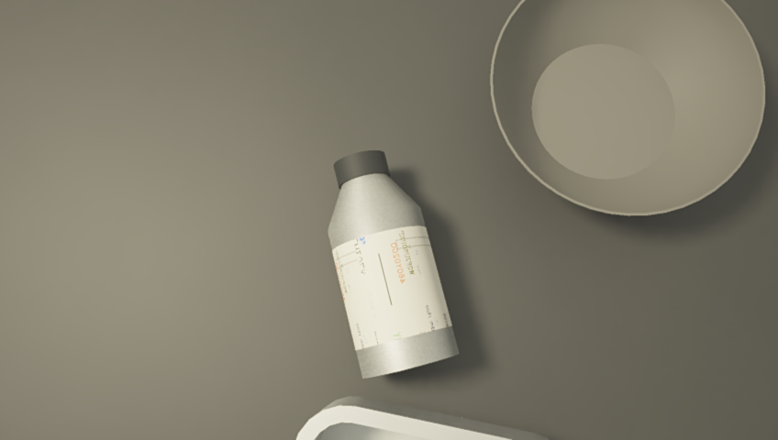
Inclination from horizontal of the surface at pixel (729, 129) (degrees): 59
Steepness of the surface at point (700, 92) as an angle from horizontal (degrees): 48
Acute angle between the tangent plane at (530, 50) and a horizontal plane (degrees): 50
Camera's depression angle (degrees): 80
